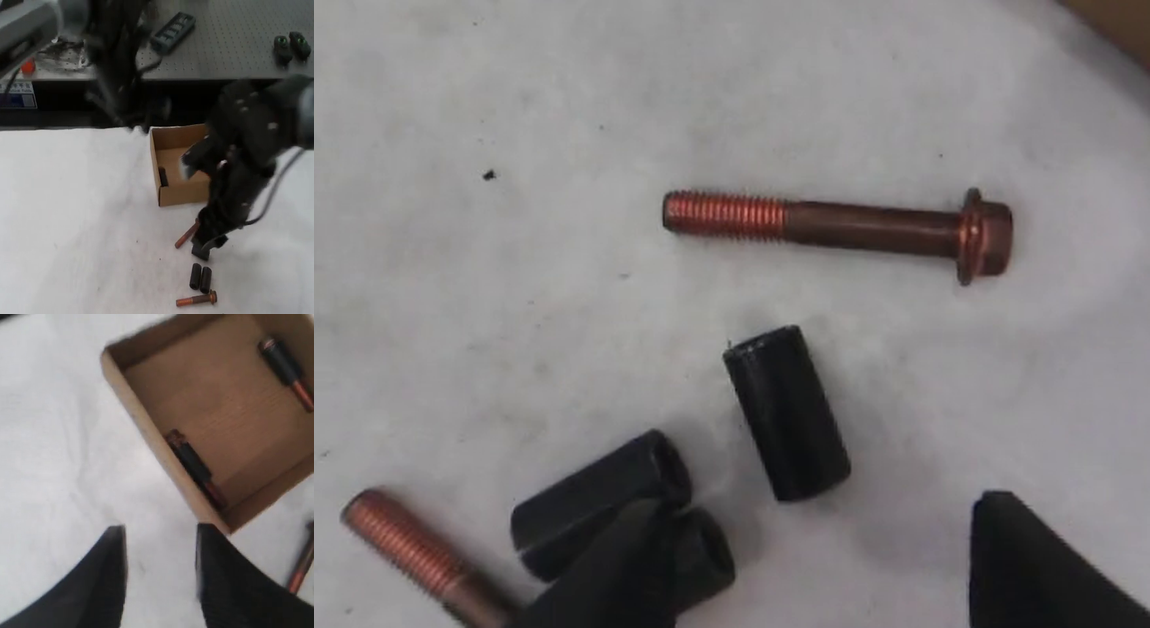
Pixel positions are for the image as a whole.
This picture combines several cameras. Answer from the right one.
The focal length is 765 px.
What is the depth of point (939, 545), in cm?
17.5
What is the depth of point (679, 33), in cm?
16.1
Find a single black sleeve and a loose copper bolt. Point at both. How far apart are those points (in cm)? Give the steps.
Single black sleeve: at (788, 413), depth ~ 15.7 cm
Loose copper bolt: at (839, 226), depth ~ 15.9 cm
Difference across the image ~ 4.0 cm
Depth difference = 15.9 - 15.7 = 0.2 cm
Straight-line distance = sqrt(difference across the image**2 + depth difference**2) = sqrt(4.0**2 + 0.2**2) = 4.0 cm
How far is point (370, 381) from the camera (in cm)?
16.6
